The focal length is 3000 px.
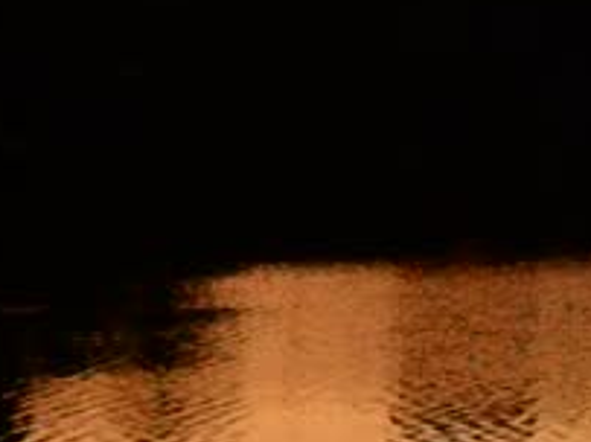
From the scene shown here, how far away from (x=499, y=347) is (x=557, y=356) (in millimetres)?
2557

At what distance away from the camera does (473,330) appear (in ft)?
240

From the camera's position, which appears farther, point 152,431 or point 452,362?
point 452,362

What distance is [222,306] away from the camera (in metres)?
79.1

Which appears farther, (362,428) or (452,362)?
(452,362)

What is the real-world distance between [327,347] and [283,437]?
14151 millimetres

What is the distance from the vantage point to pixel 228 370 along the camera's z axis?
65.2 m

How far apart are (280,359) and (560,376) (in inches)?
273

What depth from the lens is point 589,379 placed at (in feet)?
207

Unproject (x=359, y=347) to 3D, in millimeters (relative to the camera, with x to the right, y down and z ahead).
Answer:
(1483, 2930, 69542)

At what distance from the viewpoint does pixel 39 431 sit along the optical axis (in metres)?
55.9

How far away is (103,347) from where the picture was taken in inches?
2719

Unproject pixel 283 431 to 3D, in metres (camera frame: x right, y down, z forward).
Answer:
(-0.21, 3.93, 56.04)

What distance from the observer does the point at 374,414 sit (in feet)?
191

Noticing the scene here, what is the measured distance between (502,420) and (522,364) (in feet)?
28.8

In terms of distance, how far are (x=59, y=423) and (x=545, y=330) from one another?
62.4 feet

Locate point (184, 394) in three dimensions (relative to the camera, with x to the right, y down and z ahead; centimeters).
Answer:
(-225, 352, 6122)

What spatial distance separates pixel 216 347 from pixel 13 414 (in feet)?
39.6

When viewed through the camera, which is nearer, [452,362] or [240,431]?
[240,431]

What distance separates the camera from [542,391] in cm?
6133

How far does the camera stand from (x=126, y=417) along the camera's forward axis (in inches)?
2261
